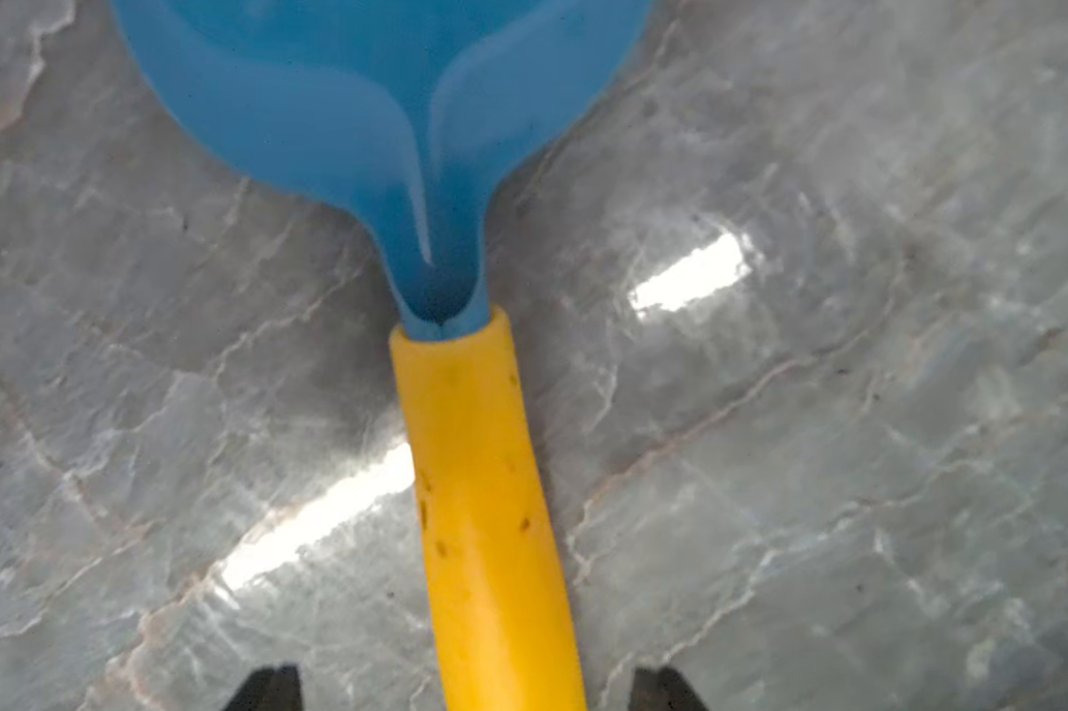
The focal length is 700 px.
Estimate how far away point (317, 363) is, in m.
0.114
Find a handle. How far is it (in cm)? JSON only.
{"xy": [511, 674], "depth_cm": 10.8}
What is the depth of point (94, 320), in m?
0.112
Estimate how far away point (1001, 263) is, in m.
0.107
